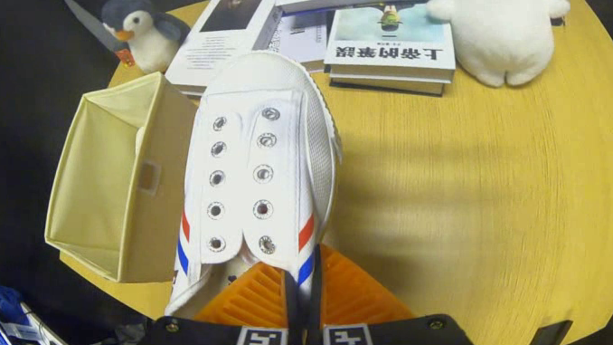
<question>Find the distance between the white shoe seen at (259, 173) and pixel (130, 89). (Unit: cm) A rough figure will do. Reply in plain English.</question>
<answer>roughly 28 cm</answer>
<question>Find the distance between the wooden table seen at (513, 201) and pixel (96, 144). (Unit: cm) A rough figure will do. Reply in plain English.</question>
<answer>roughly 60 cm</answer>
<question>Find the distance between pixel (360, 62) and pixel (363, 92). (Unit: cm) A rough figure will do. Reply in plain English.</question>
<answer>roughly 8 cm</answer>
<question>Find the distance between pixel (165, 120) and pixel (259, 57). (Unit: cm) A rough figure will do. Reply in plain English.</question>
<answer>roughly 21 cm</answer>
